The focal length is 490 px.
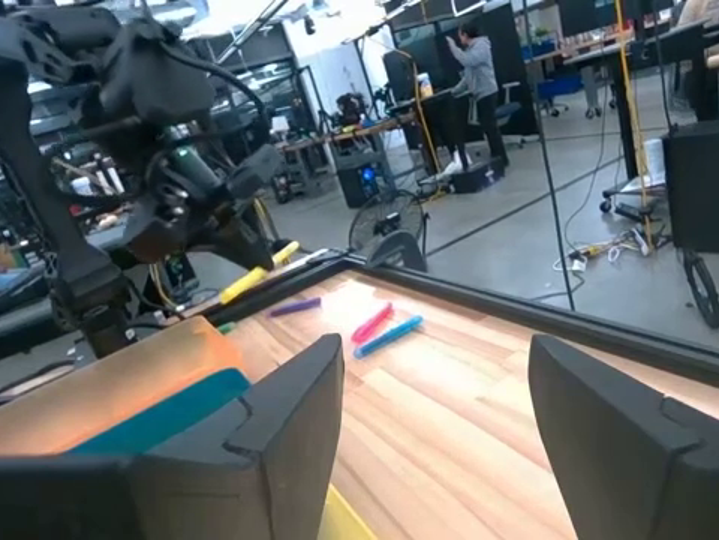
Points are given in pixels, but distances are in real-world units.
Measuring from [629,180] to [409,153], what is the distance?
98.41 inches

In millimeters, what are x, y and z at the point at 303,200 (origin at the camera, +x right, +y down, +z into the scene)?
(-631, -797, 5612)

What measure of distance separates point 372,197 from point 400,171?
49.0cm

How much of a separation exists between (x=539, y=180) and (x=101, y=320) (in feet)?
12.953

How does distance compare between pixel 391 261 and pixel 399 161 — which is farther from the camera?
pixel 399 161

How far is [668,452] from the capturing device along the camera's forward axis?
0.058 m

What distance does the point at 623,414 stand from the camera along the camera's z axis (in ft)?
0.221

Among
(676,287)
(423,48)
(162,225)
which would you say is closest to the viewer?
(162,225)

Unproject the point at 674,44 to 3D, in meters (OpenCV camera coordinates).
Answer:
(1.629, -1.166, 2.373)

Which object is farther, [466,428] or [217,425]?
[466,428]

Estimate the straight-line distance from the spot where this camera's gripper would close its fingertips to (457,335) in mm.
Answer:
409

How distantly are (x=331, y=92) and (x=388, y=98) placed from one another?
0.825 meters

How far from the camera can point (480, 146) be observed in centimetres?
474.0

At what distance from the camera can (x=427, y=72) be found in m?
4.352

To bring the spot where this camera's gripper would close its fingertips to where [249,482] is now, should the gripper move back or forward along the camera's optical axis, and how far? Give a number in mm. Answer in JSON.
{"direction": "back", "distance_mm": 54}

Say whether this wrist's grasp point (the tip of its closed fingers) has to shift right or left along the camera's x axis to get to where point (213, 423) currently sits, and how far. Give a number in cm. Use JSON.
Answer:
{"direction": "left", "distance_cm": 3.8}

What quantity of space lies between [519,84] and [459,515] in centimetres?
443.7

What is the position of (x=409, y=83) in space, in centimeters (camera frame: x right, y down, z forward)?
(45.2, -165.7, 428.3)

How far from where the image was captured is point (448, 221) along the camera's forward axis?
12.477 feet

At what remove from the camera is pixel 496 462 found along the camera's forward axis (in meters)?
0.325

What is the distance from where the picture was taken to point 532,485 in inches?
11.73

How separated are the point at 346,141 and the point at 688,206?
11.552 feet

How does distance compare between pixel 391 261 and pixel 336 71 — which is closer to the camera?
pixel 391 261

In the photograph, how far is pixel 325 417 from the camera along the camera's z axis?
0.282ft

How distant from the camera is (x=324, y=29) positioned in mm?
4835

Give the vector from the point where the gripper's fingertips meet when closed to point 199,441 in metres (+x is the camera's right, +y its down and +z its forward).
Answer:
(-0.038, 0.002, -0.046)

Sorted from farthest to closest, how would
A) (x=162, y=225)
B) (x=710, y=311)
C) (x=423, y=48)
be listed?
(x=423, y=48)
(x=710, y=311)
(x=162, y=225)
